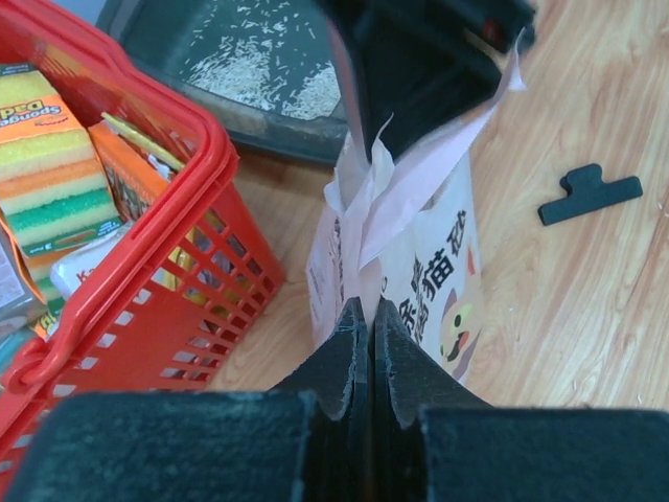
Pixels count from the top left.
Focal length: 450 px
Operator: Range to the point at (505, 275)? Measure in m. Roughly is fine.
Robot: I'd say 0.42 m.
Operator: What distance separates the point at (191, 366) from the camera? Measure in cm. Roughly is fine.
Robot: The point at (191, 366) sits about 38 cm away.
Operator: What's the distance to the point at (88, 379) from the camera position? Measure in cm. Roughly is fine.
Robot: Depth: 27 cm.
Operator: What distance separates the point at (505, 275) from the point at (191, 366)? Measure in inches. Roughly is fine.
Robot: About 12 in apart.
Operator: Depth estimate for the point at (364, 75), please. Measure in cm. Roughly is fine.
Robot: The depth is 18 cm.
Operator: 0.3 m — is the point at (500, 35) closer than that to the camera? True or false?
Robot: True.
